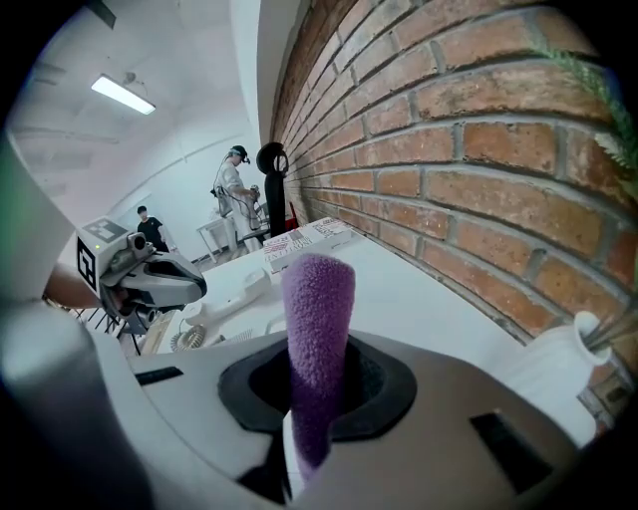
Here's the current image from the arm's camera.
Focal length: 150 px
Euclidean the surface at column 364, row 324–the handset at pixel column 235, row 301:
25 cm.
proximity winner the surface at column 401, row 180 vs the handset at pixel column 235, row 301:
The surface at column 401, row 180.
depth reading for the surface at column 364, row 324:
20 cm.
